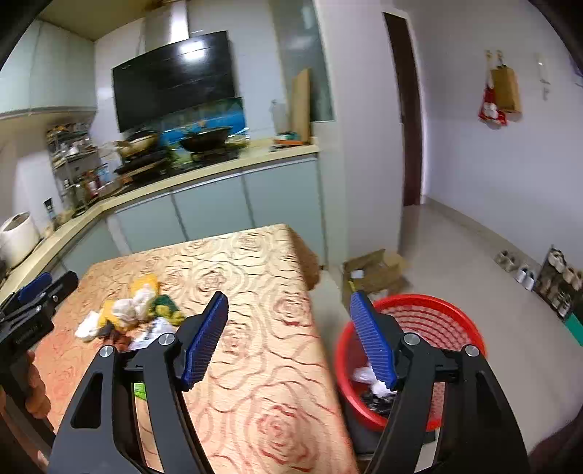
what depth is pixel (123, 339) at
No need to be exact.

Estimated at 25 cm.

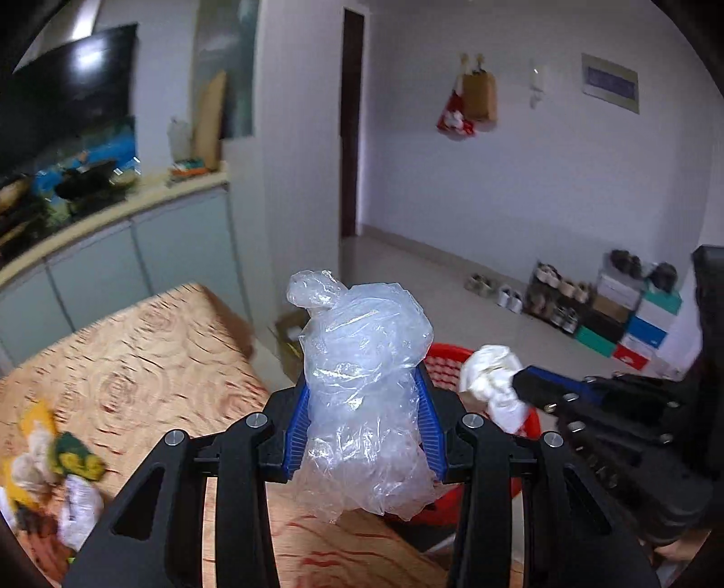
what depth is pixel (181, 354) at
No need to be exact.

Estimated at 27 cm.

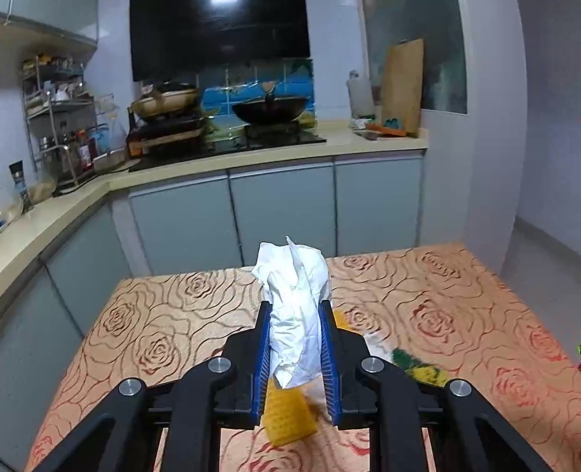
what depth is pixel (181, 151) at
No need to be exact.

Estimated at 105 cm.

